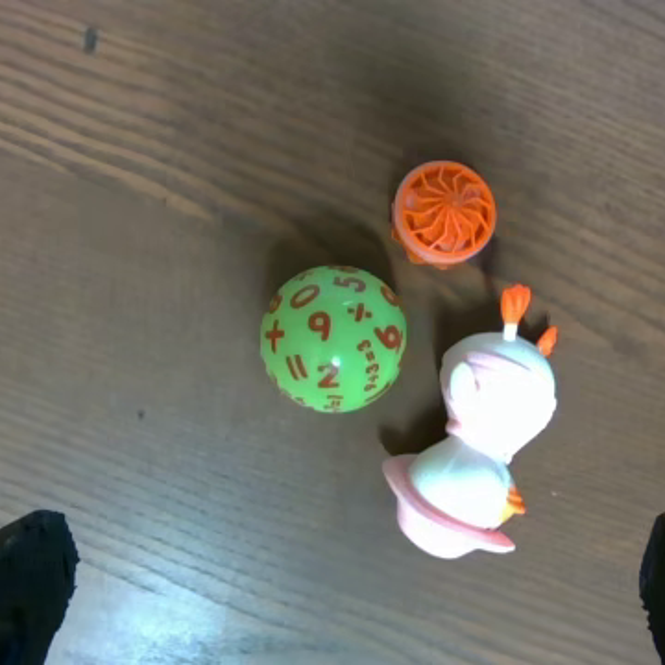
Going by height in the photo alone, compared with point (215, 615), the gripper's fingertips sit higher.
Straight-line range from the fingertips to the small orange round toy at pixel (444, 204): 229 millimeters.
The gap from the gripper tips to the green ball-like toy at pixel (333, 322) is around 152 millimeters.
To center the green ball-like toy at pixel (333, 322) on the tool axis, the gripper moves 5 millimeters to the left and 30 millimeters down.
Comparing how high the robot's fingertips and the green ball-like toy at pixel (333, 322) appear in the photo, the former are lower.
